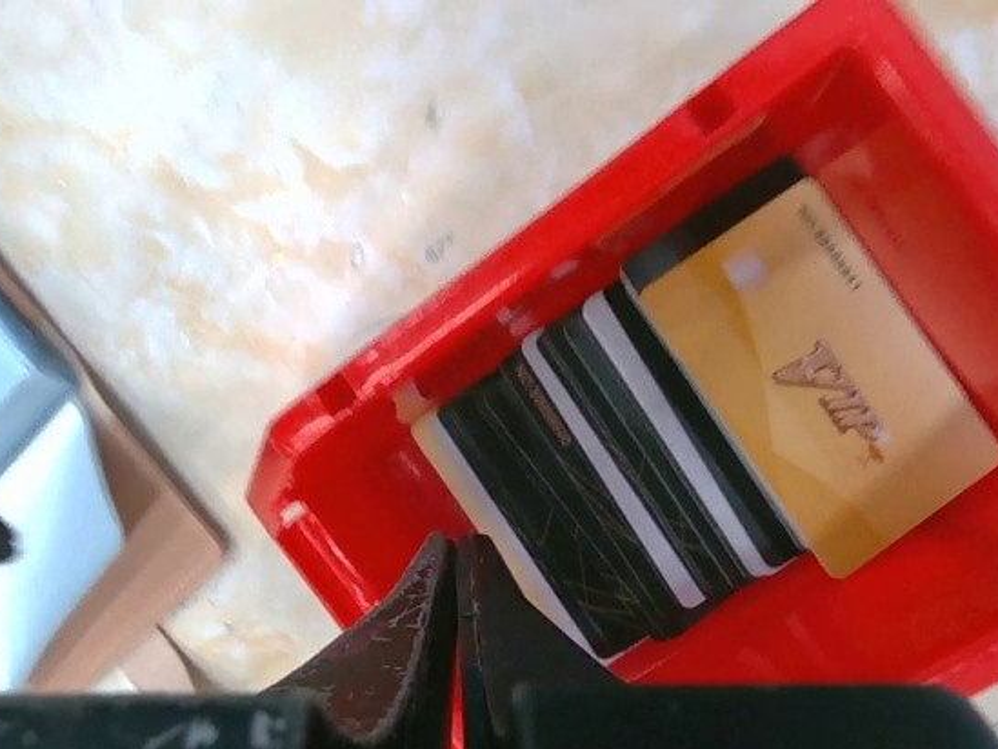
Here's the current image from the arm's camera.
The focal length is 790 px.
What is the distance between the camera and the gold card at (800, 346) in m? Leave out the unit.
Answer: 0.190
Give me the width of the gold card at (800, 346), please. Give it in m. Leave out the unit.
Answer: 0.052
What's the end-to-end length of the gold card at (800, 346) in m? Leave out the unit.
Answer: 0.084
